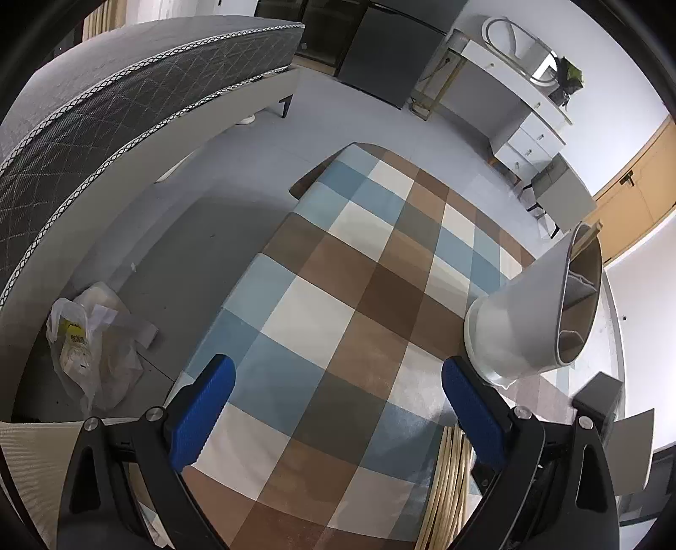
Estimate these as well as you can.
(1) Could you estimate how far the spot at (177, 96) is from the camera? A rough figure will do.
Solution: around 38 centimeters
(2) Could you estimate how far the spot at (458, 132) is from the camera? A rough figure will do.
Solution: around 154 centimeters
(3) Could you estimate how far the spot at (271, 129) is from the camera? A rough figure will do.
Solution: around 86 centimeters
